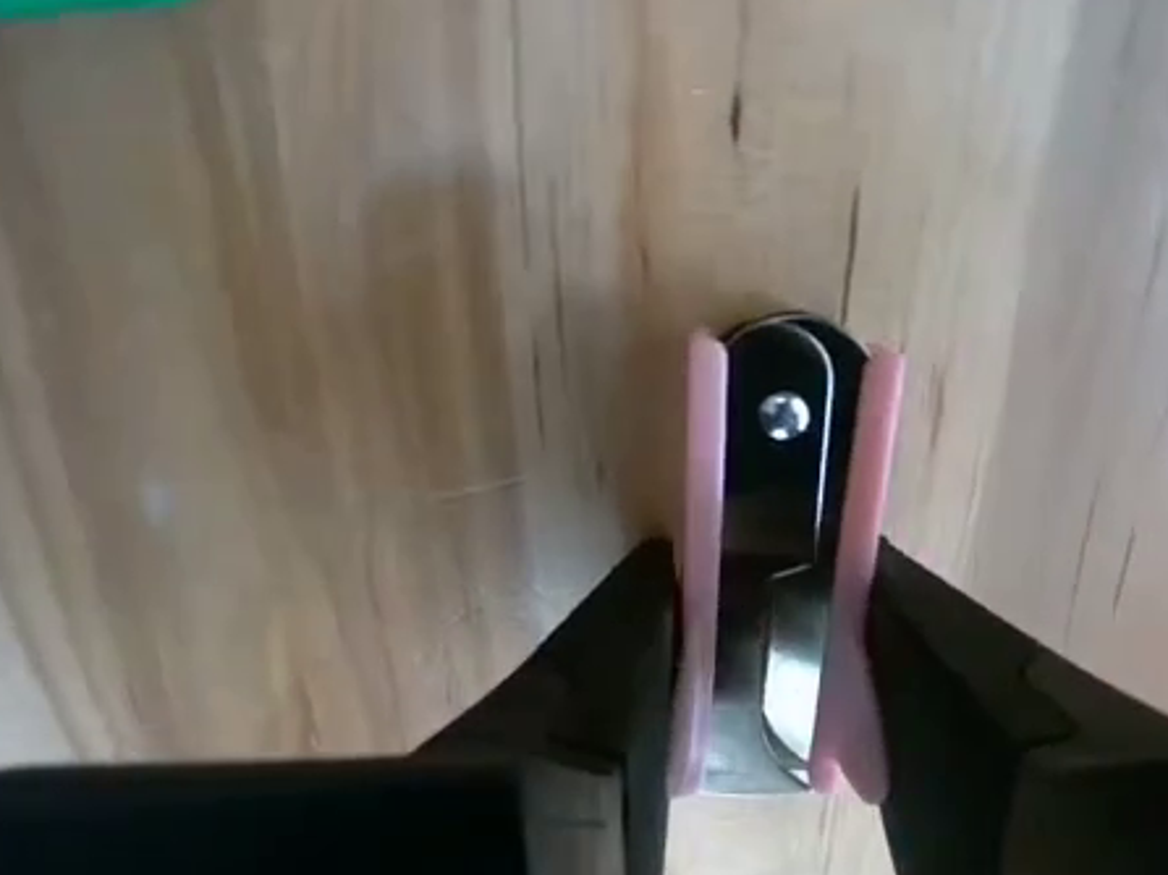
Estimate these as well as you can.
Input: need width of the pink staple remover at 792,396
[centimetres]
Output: 2.1 centimetres
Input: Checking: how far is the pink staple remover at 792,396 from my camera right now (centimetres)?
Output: 8.9 centimetres
